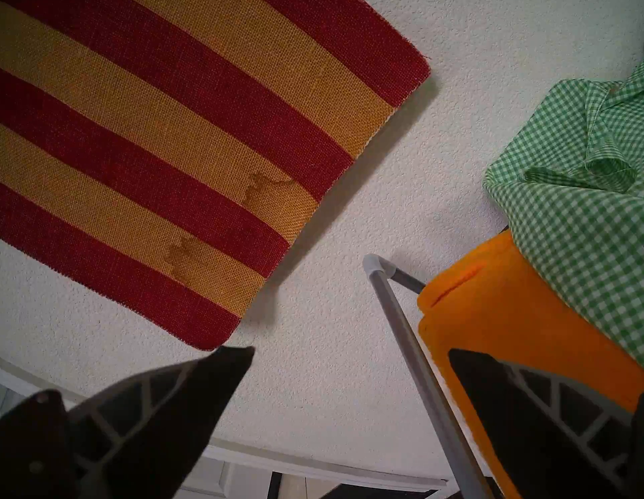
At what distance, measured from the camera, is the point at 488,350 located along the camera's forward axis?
0.571ft

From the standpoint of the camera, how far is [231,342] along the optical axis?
381 millimetres

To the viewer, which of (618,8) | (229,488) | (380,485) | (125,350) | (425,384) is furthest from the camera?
(229,488)

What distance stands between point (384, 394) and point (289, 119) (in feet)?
1.327

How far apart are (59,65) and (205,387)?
28.1cm

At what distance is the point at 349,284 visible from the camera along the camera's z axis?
0.362 meters

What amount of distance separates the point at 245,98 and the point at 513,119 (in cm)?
24.1

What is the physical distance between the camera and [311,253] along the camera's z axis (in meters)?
0.337

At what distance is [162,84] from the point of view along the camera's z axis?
0.790 ft

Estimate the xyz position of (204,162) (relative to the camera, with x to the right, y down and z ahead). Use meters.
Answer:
(-0.098, -0.073, 0.274)

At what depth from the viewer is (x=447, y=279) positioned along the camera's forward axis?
0.772 feet

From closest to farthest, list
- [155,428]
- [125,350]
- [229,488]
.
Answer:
[155,428] → [125,350] → [229,488]

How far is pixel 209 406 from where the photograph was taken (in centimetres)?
9.0

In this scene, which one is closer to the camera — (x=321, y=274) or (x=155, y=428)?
(x=155, y=428)

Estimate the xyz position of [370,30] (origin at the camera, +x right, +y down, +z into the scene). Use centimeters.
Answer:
(3.4, -16.3, 23.0)

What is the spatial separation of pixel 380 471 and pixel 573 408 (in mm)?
680

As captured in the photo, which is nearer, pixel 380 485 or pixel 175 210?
pixel 175 210

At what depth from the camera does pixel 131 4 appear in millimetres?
209

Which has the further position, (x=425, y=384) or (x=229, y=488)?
(x=229, y=488)

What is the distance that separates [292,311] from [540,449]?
32.4cm

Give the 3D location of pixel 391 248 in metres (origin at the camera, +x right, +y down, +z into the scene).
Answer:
(0.074, -0.001, 0.344)

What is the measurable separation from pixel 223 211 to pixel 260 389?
0.262m

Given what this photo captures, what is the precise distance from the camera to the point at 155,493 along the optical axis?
0.066 metres
